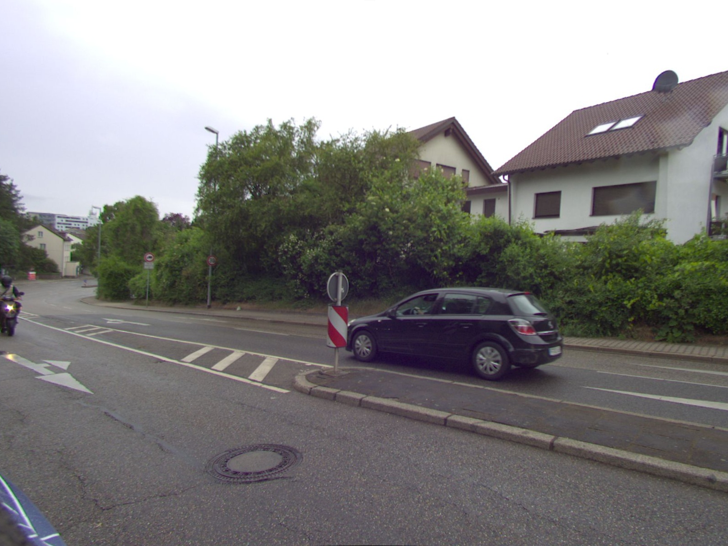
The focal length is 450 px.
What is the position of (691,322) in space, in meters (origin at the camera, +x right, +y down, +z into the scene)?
(8.13, 1.19, 11.12)

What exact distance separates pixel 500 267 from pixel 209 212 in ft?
51.9

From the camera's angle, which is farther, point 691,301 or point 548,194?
point 548,194

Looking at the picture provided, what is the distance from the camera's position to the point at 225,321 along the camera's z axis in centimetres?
2008

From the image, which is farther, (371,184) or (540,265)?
(371,184)

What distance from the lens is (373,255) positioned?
1893cm

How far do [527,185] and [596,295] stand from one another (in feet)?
46.0

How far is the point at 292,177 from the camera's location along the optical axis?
22.5 metres

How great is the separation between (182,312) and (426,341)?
2155 centimetres

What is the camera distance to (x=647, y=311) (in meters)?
11.8

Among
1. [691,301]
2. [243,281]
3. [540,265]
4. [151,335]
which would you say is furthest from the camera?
[243,281]

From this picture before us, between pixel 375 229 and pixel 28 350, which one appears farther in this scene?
pixel 375 229

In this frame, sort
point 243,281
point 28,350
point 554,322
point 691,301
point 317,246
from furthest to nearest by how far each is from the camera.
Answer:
point 243,281, point 317,246, point 691,301, point 28,350, point 554,322

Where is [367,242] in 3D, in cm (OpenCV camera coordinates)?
(12, -116, 1764)

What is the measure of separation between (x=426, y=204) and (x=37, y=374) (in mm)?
12546

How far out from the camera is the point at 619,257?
1271 centimetres

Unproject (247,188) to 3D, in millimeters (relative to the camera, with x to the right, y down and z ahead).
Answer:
(-5861, -4131, 22947)

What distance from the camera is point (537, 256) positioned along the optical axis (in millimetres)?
14514

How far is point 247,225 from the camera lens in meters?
22.4

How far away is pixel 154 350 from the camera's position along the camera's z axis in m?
10.1

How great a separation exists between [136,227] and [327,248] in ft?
119

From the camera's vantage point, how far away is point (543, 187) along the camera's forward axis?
2418 centimetres

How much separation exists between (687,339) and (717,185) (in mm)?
14256
